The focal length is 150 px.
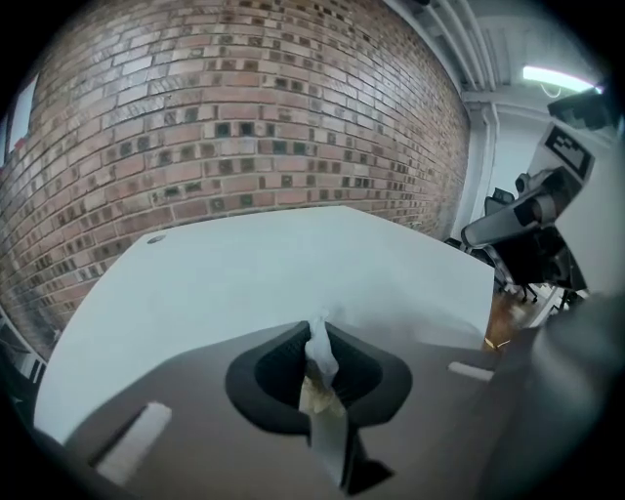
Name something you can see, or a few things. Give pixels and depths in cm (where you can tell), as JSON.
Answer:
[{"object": "white tissue", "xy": [319, 351]}, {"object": "brick wall", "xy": [225, 106]}, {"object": "table", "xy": [255, 282], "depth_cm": 19.6}]

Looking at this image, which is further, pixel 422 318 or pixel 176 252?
pixel 176 252

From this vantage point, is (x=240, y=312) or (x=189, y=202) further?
(x=189, y=202)

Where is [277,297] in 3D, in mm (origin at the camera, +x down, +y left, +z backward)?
(60, 45, -176)

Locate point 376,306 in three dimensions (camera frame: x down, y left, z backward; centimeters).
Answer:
(7.1, -7.8, -17.0)

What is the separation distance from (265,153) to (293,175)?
12.7 cm

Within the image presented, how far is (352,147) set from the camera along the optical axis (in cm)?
57.5

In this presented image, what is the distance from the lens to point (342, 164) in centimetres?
59.0

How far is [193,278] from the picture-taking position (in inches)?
7.43

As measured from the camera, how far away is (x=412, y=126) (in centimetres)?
69.4

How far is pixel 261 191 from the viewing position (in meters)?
0.48

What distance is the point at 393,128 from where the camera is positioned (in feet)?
2.07

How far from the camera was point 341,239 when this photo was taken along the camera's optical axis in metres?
0.33

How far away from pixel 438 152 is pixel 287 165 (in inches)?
58.49

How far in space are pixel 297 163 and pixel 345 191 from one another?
0.874ft

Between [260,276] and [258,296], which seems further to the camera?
[260,276]

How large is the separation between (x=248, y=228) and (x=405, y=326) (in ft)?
1.28

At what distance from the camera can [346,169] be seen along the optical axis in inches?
24.01
